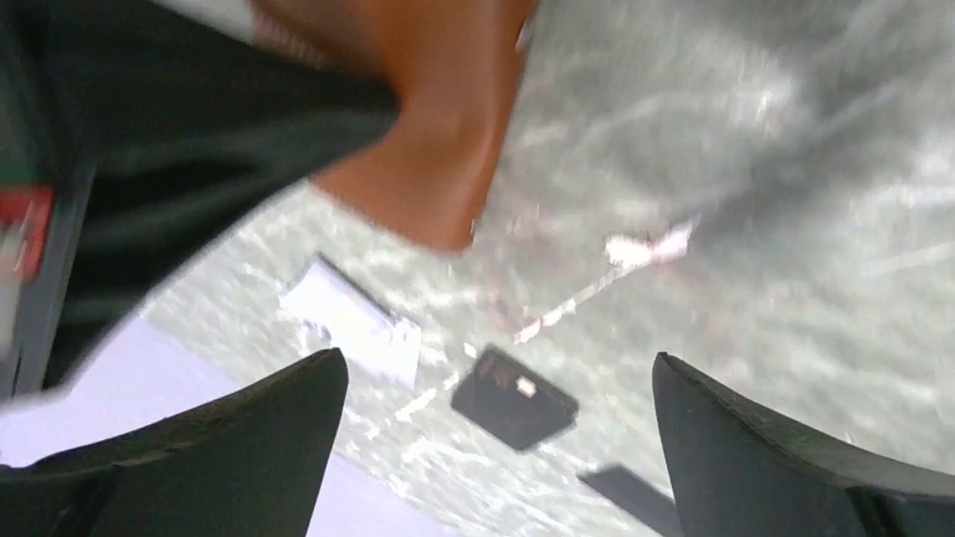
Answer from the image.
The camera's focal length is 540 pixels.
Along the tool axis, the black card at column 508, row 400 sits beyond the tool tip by 2.5 in.
